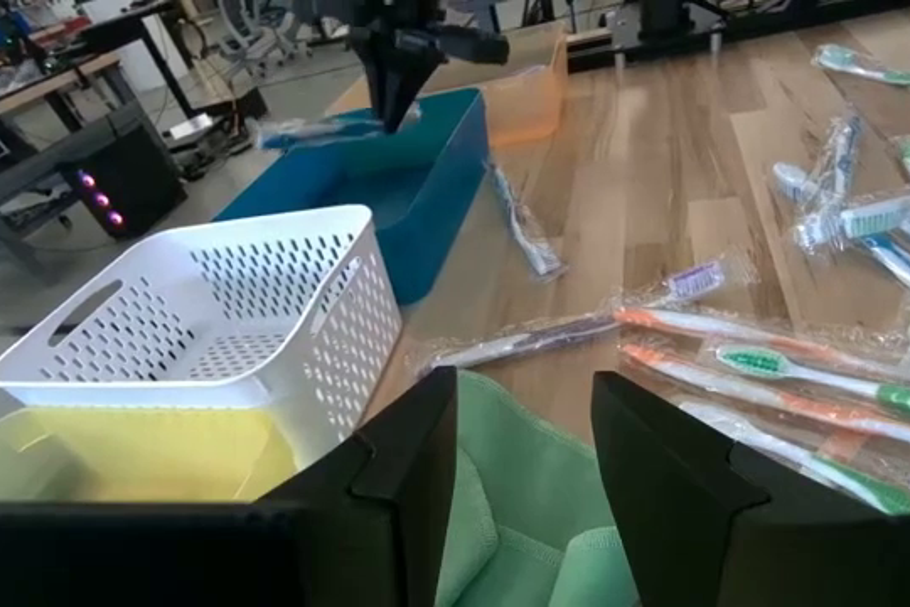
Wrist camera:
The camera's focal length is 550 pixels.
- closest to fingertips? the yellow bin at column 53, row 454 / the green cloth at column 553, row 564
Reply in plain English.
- Of the green cloth at column 553, row 564 and the yellow bin at column 53, row 454, the fingertips are closer to the green cloth.
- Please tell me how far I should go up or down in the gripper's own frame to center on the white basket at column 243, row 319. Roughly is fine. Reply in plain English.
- In the gripper's frame, the vertical correction needed to align with the white basket at column 243, row 319 is 95 millimeters down.
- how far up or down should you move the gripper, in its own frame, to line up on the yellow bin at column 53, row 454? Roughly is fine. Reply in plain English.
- The up/down offset of the yellow bin at column 53, row 454 from the tool axis, in the gripper's own frame, is 121 millimeters down.
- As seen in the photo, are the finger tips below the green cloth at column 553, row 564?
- No.
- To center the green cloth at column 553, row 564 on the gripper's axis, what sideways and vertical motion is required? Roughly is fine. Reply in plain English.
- In the gripper's frame, pointing the fingers straight at the green cloth at column 553, row 564 calls for a shift of 20 millimeters right and 115 millimeters down.
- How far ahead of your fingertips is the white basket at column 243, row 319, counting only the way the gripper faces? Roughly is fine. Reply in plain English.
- The white basket lies ahead of the gripper tips, along the gripper axis, by 291 millimeters.
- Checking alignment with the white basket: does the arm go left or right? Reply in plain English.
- The lateral correction needed for the white basket is to the left.
